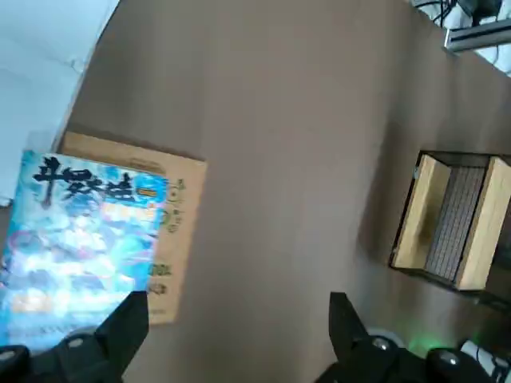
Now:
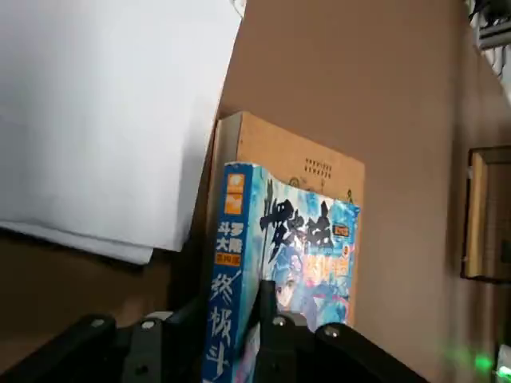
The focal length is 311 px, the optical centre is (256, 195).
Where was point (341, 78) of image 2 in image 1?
[196, 97]
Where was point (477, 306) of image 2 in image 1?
[418, 296]
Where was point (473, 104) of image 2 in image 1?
[434, 106]
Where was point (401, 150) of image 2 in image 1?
[282, 150]
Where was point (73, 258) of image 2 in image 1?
out of view
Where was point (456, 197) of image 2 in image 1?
[385, 194]
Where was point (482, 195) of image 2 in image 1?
[435, 195]
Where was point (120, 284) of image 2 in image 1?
out of view
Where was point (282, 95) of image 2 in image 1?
[125, 114]
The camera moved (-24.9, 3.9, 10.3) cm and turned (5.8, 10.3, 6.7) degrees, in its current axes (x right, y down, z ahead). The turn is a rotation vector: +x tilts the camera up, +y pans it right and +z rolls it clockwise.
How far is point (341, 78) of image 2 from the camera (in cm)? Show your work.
In image 1: (196, 97)
Lens distortion: small
Without the rotation = (196, 97) rotated by (-5.8, -10.3, -6.7) degrees = (128, 137)
Disparity in x = 128 - 341 = -213 px
Pixels from centre = 128 - 256 = -128 px
Depth = (focal length * move right - pixels from centre * move ahead) / disparity = (311 * (-24.9) - (-128) * 10.3) / (-213) = (-7743.9 - (-1318.4)) / (-213) = -6425.5 / (-213) = 30.2 cm
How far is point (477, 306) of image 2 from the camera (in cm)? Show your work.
In image 1: (418, 296)
Lens distortion: small
Without the rotation = (418, 296) rotated by (-5.8, -10.3, -6.7) degrees = (368, 307)
Disparity in x = 368 - 477 = -109 px
Pixels from centre = 368 - 256 = 112 px
Depth = (focal length * move right - pixels from centre * move ahead) / disparity = (311 * (-24.9) - 112 * 10.3) / (-109) = (-7743.9 - 1153.6) / (-109) = -8897.5 / (-109) = 81.6 cm
